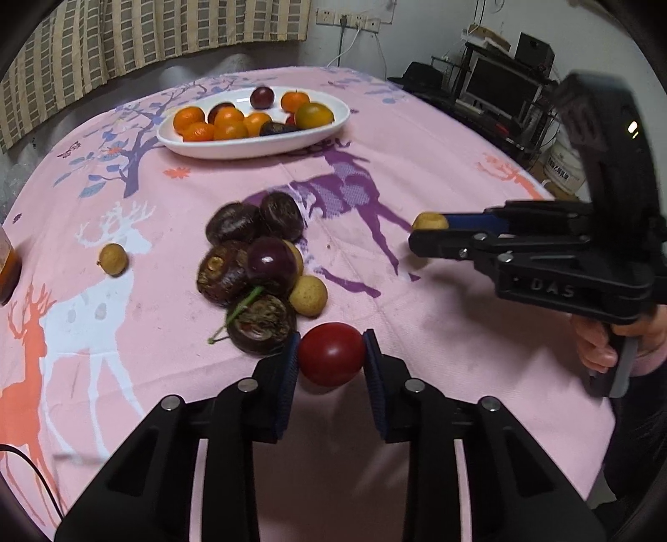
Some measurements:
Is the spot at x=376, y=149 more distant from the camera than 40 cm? Nope
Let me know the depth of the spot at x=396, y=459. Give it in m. Approx. 0.103 m
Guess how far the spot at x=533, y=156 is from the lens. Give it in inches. Approx. 32.3 in
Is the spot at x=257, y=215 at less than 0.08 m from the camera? Nope
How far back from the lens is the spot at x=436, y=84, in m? Approx. 0.913 m
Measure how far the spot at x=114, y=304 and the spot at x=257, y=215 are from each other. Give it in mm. Approx. 125 mm
